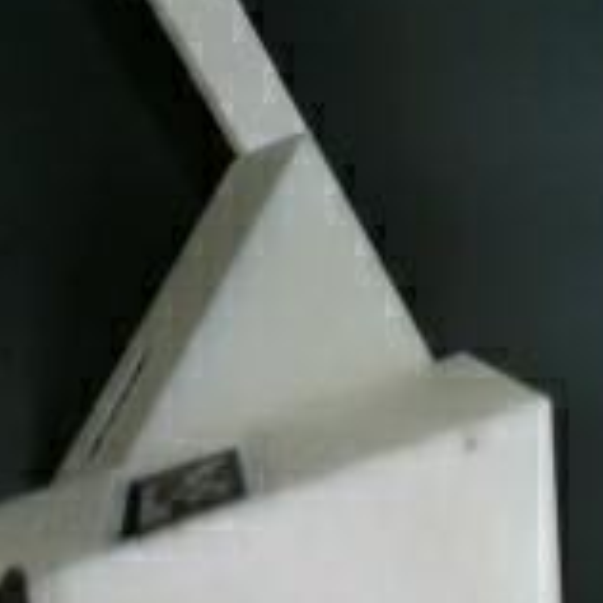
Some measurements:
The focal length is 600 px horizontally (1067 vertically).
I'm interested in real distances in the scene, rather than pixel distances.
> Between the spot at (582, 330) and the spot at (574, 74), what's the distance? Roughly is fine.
~7 cm
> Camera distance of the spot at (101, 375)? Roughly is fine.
~24 cm
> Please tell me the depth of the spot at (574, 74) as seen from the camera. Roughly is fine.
~28 cm
